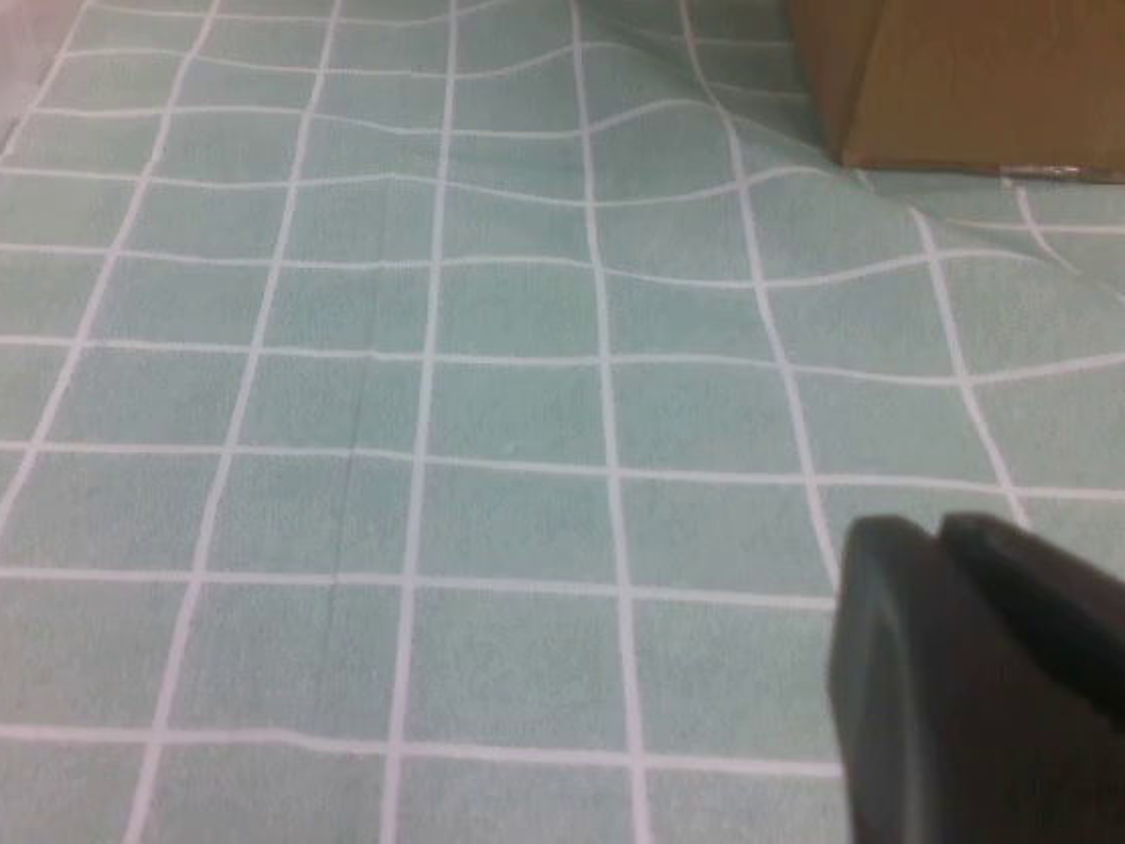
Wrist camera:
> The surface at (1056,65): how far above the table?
approx. 3.9cm
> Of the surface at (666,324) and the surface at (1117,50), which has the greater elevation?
the surface at (1117,50)
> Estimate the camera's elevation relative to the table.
approx. 22.0cm
